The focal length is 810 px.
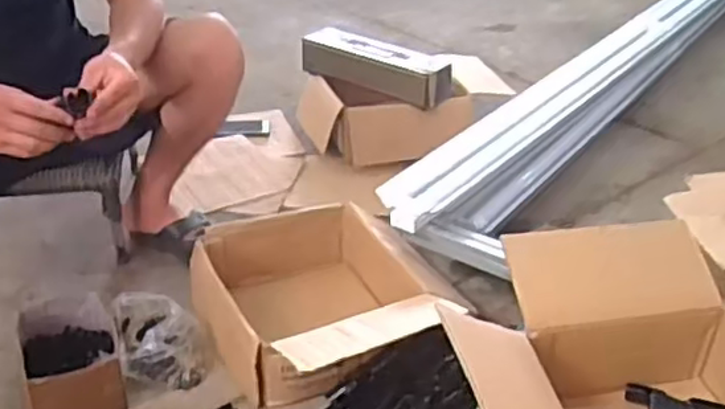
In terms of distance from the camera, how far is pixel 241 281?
4.744ft

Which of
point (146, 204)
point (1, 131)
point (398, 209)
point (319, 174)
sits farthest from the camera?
point (319, 174)

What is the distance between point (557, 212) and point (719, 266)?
0.430m

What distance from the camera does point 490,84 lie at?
84.19 inches

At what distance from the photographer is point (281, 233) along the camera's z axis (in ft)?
4.794

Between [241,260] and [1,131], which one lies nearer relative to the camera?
[1,131]

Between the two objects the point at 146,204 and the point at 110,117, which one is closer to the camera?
the point at 110,117

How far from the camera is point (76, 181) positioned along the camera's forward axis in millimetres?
1418

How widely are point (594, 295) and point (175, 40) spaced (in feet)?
2.453

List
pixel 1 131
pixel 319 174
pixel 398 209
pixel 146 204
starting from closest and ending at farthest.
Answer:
1. pixel 1 131
2. pixel 398 209
3. pixel 146 204
4. pixel 319 174

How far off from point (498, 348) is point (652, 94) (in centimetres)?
151.5

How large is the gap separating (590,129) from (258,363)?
39.23 inches

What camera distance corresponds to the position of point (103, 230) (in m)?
1.621

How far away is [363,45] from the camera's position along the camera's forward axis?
6.218 ft

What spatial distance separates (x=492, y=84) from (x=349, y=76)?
18.12 inches

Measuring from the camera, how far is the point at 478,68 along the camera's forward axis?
215.8 cm

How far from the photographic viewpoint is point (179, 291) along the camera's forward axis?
155.2 centimetres

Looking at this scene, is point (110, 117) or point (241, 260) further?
point (241, 260)

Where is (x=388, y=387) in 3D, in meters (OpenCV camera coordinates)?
(0.039, 0.271, 1.180)

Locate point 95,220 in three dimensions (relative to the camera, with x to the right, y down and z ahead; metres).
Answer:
(-0.531, 0.034, 1.620)

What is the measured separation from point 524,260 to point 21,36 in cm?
88.9

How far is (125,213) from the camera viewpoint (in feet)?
5.056

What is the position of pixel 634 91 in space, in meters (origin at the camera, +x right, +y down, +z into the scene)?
(0.673, -0.276, 1.997)
